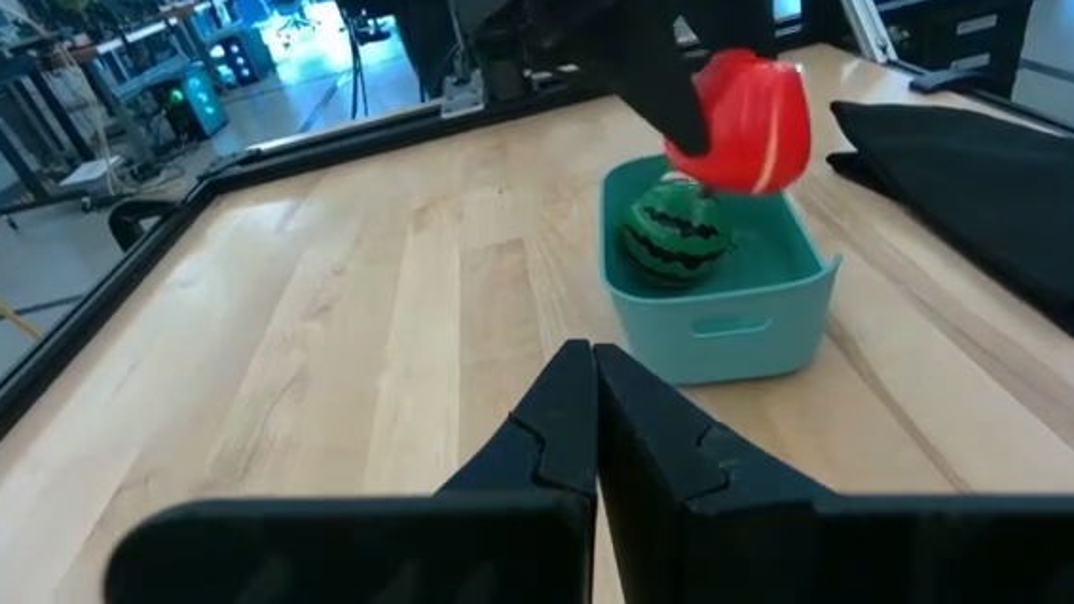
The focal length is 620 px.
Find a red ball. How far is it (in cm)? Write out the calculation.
Pixel: (750, 88)
Edges: (719, 191), (777, 63)
Apparent size = sqrt((777 - 719)^2 + (191 - 63)^2) = 141 px
Physical size: about 5.6 cm
Depth = focal length * physical size / apparent size = 620 * 5.6 / 141 = 24.6 cm
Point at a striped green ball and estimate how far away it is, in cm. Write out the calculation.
Pixel: (674, 232)
Edges: (641, 197), (712, 269)
Apparent size = sqrt((712 - 641)^2 + (269 - 197)^2) = 101 px
Physical size: about 5.6 cm
Depth = focal length * physical size / apparent size = 620 * 5.6 / 101 = 34.4 cm
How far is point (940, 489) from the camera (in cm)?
22.0
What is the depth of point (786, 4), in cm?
75.2
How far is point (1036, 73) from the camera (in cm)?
251.9
